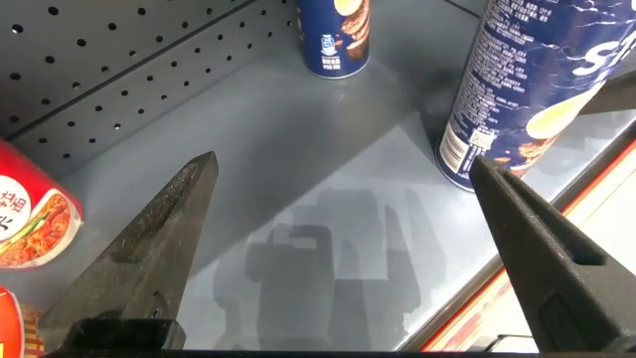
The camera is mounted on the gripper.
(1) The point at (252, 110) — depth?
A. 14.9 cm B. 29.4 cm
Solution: B. 29.4 cm
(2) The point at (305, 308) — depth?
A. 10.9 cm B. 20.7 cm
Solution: B. 20.7 cm
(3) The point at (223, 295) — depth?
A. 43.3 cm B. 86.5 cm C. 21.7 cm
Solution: C. 21.7 cm
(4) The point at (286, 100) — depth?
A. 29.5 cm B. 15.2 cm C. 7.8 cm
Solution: A. 29.5 cm
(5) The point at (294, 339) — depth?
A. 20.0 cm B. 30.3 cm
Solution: A. 20.0 cm
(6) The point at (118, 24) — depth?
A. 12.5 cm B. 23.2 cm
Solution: B. 23.2 cm
